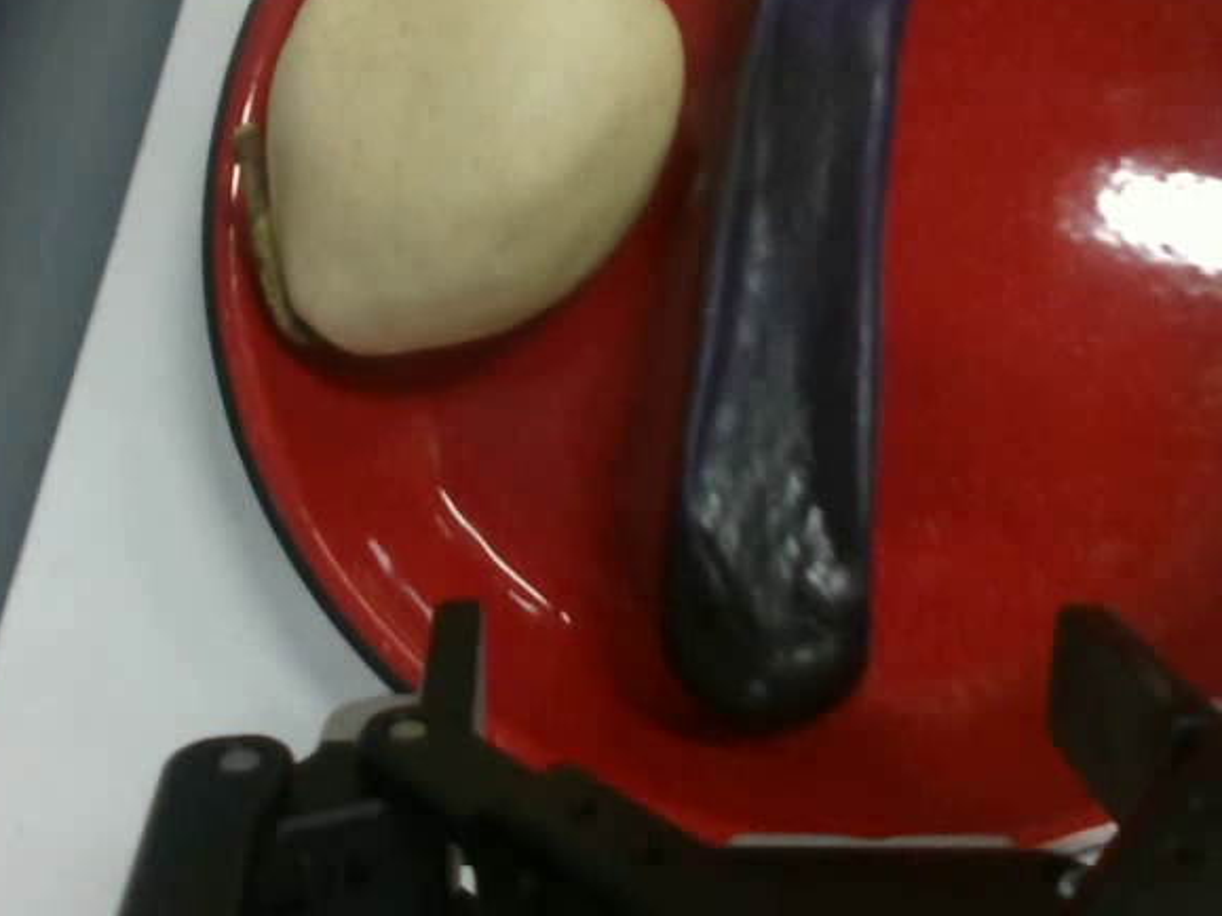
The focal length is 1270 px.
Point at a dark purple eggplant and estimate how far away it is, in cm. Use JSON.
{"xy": [790, 326], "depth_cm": 23.6}
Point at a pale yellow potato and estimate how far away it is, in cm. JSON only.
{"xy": [473, 127], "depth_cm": 22.0}
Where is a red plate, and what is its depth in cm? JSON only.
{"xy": [1052, 429], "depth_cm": 25.5}
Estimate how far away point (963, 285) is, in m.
0.263
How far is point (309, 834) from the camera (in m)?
0.119
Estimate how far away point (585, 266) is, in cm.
25.5
